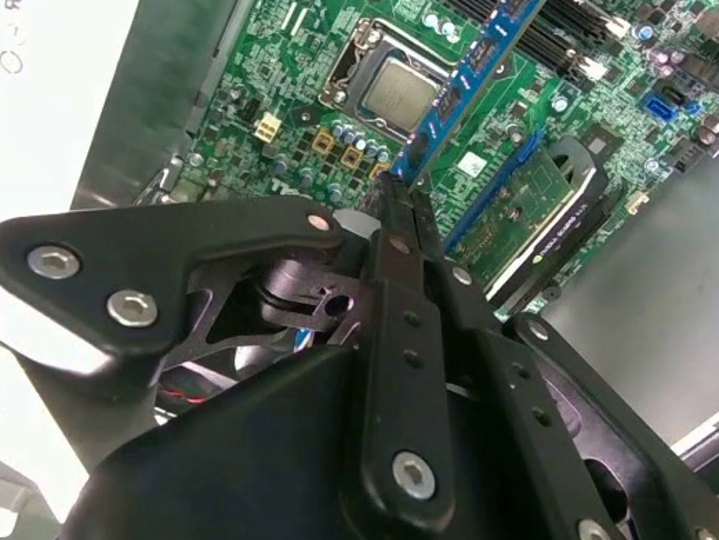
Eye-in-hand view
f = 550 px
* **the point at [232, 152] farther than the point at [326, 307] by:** 7.7 in
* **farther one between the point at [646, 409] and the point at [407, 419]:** the point at [646, 409]
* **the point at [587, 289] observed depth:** 13.2 in
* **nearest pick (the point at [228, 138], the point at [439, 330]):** the point at [439, 330]
